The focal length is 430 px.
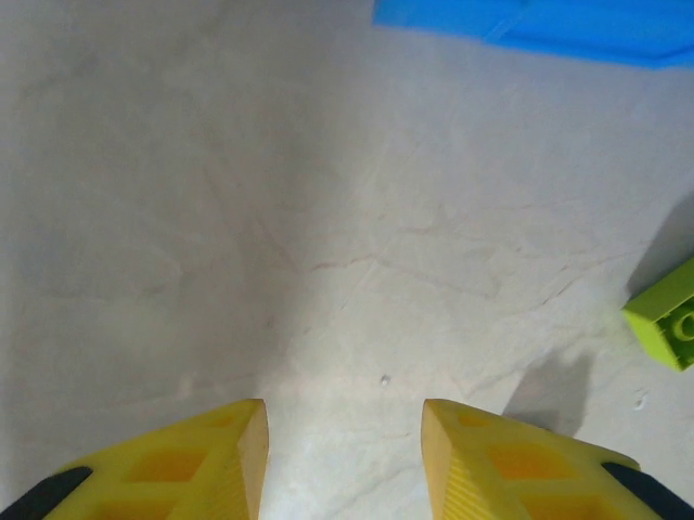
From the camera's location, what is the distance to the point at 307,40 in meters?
0.169

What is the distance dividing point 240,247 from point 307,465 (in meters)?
0.112

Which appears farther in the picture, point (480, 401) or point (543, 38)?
point (480, 401)

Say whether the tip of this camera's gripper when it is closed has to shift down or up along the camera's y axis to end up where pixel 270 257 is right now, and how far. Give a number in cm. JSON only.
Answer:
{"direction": "up", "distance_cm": 3.7}

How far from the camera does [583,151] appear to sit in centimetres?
18.9

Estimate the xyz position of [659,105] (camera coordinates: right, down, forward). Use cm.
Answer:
(14.3, -7.0, 18.9)

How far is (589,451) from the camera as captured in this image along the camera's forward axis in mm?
67

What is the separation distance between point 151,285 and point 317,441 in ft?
0.349

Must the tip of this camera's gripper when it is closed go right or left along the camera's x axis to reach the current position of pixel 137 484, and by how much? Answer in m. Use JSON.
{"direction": "left", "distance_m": 0.029}

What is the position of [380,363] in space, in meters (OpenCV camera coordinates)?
(0.019, 0.048, 0.200)

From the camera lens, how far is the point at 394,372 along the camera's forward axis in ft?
0.663

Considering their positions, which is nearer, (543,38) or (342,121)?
(543,38)

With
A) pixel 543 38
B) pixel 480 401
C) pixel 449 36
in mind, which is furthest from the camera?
pixel 480 401

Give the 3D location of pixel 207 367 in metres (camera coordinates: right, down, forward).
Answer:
(-0.060, 0.048, 0.192)

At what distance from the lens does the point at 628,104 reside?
187 millimetres

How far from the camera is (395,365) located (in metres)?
0.201

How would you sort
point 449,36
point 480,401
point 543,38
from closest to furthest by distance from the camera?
point 543,38 → point 449,36 → point 480,401

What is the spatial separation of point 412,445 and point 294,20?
0.200m

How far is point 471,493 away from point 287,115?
0.498 ft

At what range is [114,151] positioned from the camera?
170mm

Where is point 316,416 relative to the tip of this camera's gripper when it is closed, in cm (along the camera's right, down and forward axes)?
(-1.2, 3.9, 11.0)

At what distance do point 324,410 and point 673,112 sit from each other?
0.210 metres

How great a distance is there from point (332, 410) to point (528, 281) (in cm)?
11.1

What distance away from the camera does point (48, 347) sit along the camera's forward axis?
0.601 feet

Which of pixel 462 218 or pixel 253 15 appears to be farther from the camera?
pixel 462 218

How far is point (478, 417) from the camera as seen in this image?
3.14 inches

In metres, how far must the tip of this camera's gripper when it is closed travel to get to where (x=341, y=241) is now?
0.104
